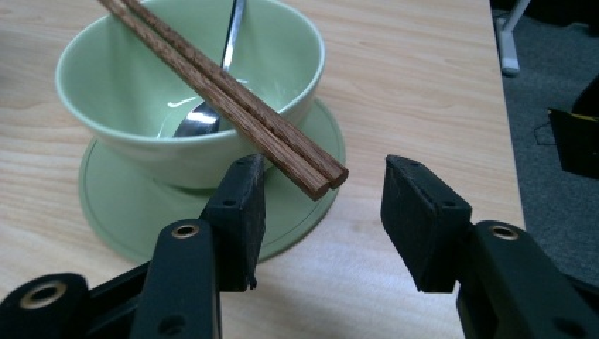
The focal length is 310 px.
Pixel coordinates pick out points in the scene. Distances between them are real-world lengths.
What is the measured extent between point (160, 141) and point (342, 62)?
193mm

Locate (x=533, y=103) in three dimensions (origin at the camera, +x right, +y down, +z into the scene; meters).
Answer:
(0.942, -0.264, 1.225)

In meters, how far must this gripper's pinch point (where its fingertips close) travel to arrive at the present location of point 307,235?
0.057

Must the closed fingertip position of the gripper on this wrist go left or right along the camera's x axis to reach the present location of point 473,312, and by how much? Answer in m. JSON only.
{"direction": "right", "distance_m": 0.028}

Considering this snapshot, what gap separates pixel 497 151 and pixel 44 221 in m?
0.274

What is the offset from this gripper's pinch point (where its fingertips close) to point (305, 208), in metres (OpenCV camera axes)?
(-0.005, 0.015, 0.055)

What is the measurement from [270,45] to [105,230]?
13.8 centimetres

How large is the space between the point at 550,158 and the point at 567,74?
59.1 centimetres

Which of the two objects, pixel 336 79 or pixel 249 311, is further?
pixel 336 79

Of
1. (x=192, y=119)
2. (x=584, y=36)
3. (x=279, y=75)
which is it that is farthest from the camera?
(x=584, y=36)

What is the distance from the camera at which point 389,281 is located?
14.8 centimetres

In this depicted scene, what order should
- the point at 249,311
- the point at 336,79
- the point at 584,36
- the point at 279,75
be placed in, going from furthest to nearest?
the point at 584,36 > the point at 336,79 > the point at 279,75 > the point at 249,311

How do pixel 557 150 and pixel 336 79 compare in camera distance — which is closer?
pixel 336 79

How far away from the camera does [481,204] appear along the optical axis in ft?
0.581

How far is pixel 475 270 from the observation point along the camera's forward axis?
0.212ft

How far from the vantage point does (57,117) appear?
21.1 cm

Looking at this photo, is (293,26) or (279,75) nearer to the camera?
(293,26)

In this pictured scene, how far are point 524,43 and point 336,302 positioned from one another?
1.878m

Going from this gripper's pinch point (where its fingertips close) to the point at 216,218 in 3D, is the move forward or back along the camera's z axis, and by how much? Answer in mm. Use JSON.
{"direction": "back", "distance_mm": 42}

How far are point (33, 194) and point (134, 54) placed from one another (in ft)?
0.323

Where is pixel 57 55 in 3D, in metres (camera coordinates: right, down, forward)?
(-0.203, -0.096, 0.257)

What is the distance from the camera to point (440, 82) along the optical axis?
24.7 cm

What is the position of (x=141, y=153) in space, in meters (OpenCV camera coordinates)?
(-0.058, -0.006, 0.114)

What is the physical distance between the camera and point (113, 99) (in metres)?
0.160

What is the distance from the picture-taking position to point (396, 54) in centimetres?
26.9

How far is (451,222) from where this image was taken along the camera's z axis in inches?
2.72

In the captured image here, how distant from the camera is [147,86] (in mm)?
181
